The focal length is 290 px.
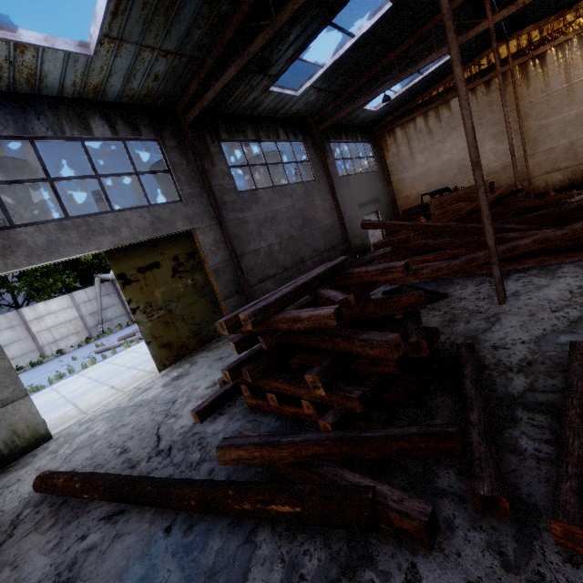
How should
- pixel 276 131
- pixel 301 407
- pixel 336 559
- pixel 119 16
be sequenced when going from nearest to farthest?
pixel 336 559, pixel 301 407, pixel 119 16, pixel 276 131

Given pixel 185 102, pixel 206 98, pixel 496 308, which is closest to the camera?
pixel 496 308

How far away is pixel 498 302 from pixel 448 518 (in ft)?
15.7

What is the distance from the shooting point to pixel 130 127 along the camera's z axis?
28.9 ft

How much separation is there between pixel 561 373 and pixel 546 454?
1.43 meters

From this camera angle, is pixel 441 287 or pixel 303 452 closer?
pixel 303 452

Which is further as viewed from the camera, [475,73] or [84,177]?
[475,73]

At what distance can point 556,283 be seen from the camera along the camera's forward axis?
6023 mm

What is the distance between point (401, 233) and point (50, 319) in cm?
2304

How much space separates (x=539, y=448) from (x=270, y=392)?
3.31 m

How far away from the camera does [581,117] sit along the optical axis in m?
15.0

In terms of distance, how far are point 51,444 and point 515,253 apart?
466 inches

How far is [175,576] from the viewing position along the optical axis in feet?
9.21

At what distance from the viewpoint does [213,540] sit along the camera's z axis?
3031 millimetres

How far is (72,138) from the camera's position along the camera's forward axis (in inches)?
305

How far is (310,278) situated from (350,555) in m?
3.54

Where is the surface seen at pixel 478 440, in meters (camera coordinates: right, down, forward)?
(1.85, 1.47, 2.88)

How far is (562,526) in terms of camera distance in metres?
2.05

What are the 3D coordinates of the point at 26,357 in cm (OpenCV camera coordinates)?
(-1725, 430, 1900)

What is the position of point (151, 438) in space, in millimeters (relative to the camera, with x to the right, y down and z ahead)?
(-2576, 2711, 5371)

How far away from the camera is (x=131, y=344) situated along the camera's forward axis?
49.6 ft

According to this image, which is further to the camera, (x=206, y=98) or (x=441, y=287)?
(x=206, y=98)

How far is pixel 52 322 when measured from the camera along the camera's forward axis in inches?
793
